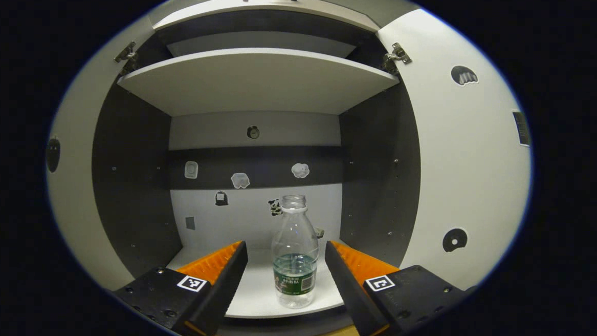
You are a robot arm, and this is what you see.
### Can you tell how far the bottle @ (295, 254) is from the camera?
0.166 meters.

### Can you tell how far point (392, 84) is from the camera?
0.239 meters.

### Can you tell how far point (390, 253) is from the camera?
0.245 meters.

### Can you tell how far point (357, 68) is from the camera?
0.209 meters.

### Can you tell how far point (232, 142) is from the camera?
0.389 meters.

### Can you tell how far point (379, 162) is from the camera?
0.309 meters.

